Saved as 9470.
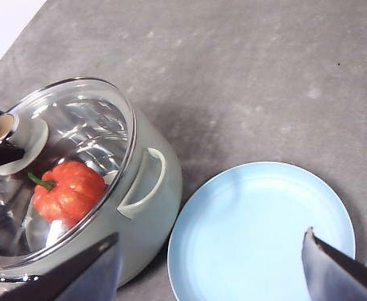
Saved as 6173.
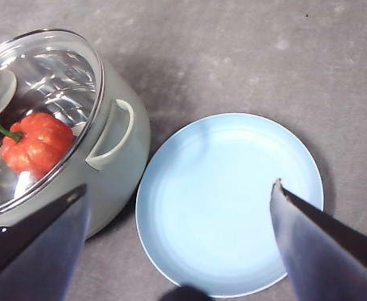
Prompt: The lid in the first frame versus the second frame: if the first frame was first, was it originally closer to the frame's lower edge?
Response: Yes

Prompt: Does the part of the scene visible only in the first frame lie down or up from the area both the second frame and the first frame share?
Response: Up

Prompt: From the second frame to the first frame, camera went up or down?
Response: Up

